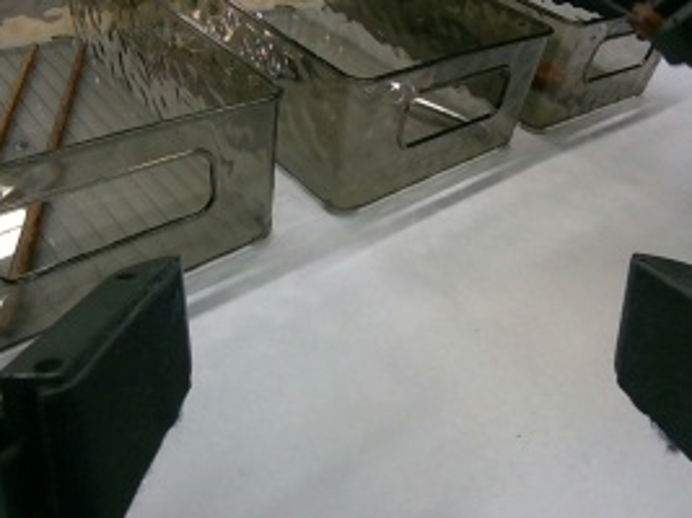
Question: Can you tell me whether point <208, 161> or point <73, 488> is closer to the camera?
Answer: point <73, 488>

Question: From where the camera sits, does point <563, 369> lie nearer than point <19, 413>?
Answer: no

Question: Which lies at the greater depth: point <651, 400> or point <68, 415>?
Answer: point <651, 400>

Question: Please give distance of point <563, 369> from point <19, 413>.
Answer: 21 centimetres

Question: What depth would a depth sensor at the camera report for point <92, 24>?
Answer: 36 centimetres

